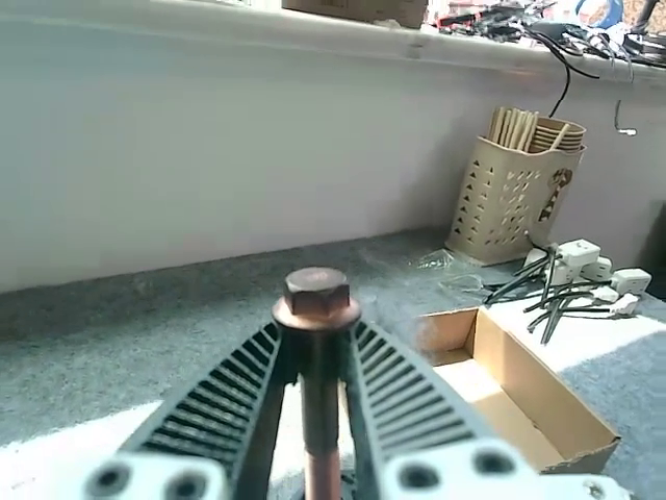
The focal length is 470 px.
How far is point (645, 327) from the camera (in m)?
0.543
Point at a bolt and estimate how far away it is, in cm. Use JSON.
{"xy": [315, 291], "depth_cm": 10.4}
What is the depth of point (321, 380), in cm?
11.2
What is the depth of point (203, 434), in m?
0.086
